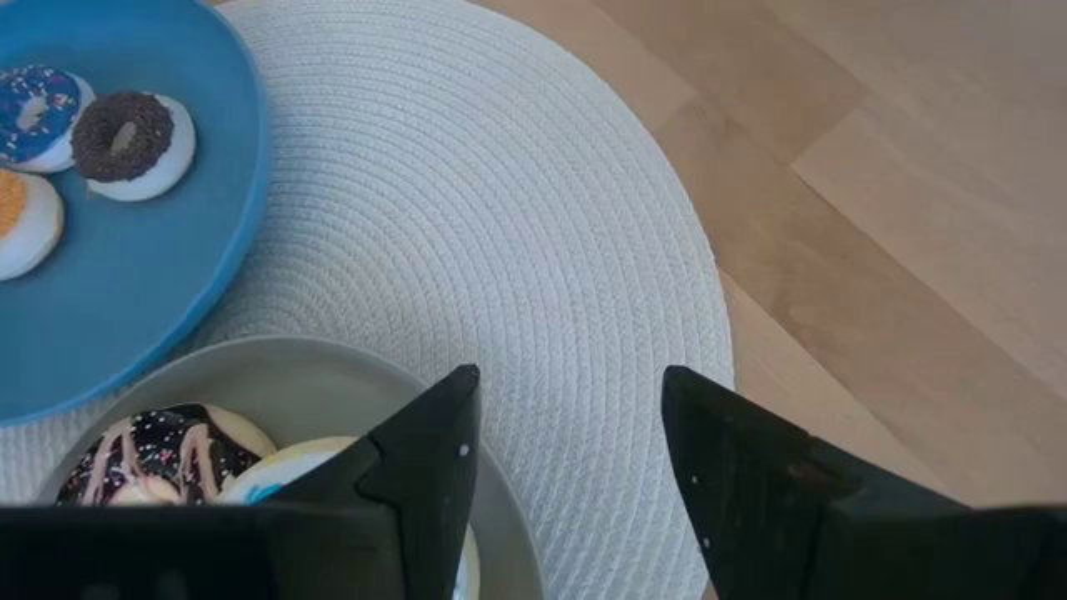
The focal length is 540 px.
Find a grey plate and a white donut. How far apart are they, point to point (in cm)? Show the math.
Grey plate: at (312, 389), depth ≈ 20.1 cm
White donut: at (30, 205), depth ≈ 22.1 cm
Gap across the image ≈ 14.5 cm
Depth gap = 22.1 − 20.1 = 2.0 cm
Straight-line distance = √(gap across the image² + depth gap²) = √(14.5² + 2.0²) = 14.6 cm
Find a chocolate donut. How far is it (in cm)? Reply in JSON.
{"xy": [169, 457], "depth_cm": 17.4}
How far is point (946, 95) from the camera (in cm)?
20.7
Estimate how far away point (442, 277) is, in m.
0.21
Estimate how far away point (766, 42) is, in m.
0.23
